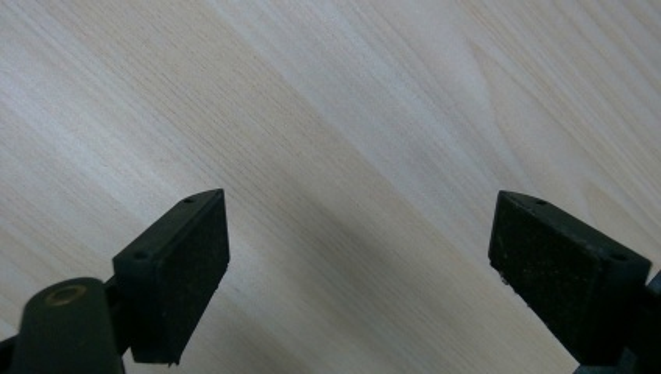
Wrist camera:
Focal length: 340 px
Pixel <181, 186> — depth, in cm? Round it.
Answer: 14 centimetres.
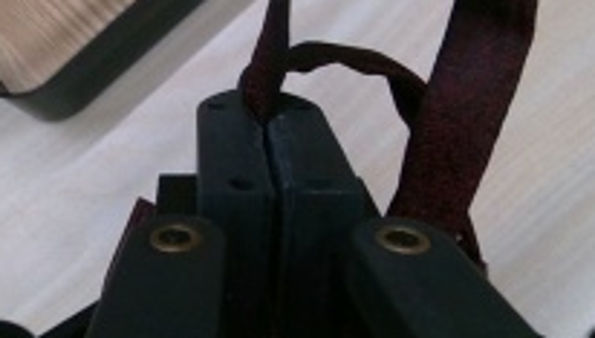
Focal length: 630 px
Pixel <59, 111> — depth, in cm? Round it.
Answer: 22 centimetres.
